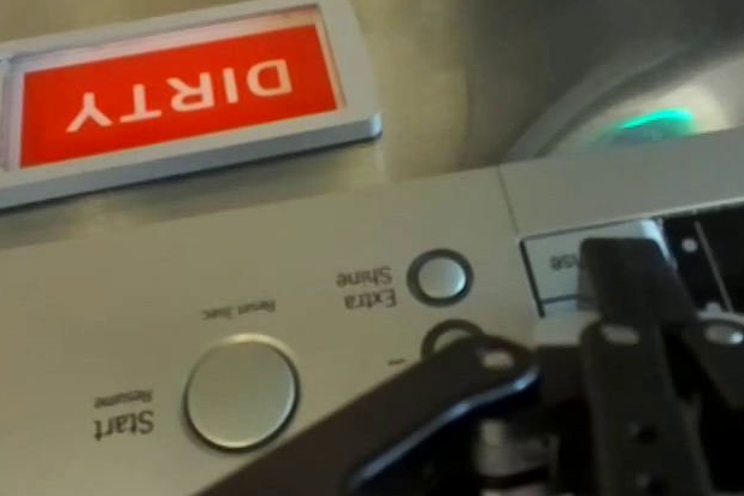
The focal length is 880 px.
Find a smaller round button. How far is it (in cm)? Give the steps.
Pixel: (441, 277)
Edge pixels: (407, 277), (472, 277)
Size in pixels = 472 − 407 = 65 px
Real size ≈ 1.3 cm
Depth = focal length × real size / size in pixels = 880 × 1.3 / 65 = 17.6 cm
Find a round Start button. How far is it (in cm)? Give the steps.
Pixel: (243, 393)
Edge pixels: (183, 394), (300, 394)
Size in pixels = 300 − 183 = 117 px
Real size ≈ 2.2 cm
Depth = focal length × real size / size in pixels = 880 × 2.2 / 117 = 16.5 cm
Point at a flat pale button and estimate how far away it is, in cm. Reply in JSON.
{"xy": [553, 281], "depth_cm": 18.1}
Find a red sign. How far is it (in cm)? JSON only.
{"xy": [178, 87], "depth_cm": 22.1}
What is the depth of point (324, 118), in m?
0.212
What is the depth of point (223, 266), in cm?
18.3
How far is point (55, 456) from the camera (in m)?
0.162
